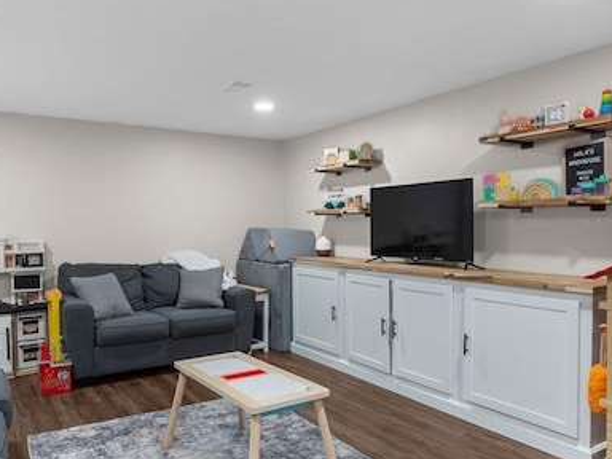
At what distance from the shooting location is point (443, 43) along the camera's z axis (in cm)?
303

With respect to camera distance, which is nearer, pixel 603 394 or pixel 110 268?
pixel 603 394

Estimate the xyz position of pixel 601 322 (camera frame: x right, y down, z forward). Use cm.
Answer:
(160, 51, 281)

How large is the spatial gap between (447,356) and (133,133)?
376 centimetres

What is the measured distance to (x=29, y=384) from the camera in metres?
3.93

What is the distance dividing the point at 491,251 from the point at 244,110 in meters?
2.45

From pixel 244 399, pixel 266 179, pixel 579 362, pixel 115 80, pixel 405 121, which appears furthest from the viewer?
pixel 266 179

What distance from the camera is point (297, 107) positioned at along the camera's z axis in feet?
14.7

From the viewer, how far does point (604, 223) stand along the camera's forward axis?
10.2 ft

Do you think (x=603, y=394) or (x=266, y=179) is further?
(x=266, y=179)

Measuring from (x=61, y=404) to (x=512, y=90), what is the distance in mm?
3967

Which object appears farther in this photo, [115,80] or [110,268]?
[110,268]

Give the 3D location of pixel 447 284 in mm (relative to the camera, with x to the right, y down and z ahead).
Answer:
(965, 384, 3495)

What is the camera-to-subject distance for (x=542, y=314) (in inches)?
116

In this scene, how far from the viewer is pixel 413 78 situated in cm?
371

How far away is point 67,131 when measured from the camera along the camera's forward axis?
4.75 meters

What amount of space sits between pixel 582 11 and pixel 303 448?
2.77 metres

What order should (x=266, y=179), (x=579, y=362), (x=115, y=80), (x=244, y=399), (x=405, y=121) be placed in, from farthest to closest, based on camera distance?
(x=266, y=179)
(x=405, y=121)
(x=115, y=80)
(x=579, y=362)
(x=244, y=399)

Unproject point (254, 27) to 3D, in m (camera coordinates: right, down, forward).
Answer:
(-0.29, -1.10, 2.71)

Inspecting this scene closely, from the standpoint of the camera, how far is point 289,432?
10.1 ft

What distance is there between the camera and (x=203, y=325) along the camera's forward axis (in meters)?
4.35

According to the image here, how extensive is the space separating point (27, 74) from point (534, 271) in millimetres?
3757

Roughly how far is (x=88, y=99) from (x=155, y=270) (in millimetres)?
1730
